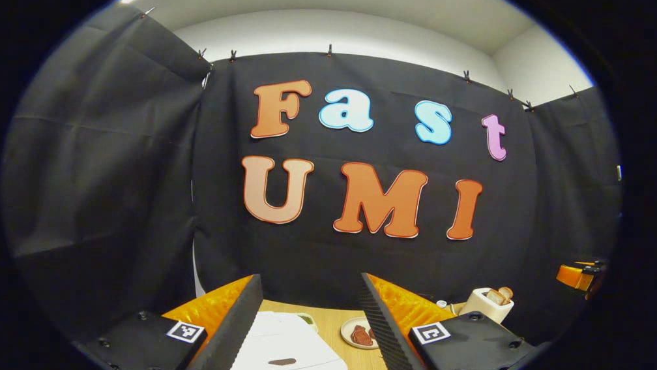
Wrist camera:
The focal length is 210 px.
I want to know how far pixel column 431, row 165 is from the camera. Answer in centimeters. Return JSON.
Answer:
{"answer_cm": 81.2}
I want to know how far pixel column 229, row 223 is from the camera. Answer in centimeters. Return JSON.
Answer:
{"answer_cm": 91.6}
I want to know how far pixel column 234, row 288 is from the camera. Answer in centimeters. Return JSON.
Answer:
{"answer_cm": 11.0}
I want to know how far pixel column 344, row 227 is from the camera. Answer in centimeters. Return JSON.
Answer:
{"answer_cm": 84.1}
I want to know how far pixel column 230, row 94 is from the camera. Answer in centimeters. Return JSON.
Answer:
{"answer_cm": 91.5}
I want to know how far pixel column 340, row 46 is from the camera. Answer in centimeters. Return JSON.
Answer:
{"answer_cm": 87.6}
